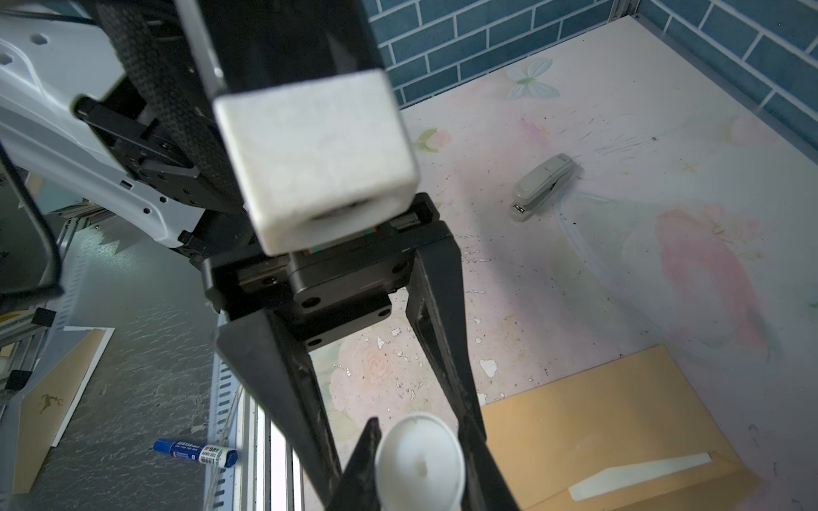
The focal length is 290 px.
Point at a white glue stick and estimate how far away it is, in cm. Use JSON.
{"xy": [420, 460], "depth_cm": 7.4}
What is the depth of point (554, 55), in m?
0.541
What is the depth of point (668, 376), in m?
0.304
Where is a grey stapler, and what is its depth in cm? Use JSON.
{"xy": [542, 185], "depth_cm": 38.3}
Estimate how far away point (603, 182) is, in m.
0.413
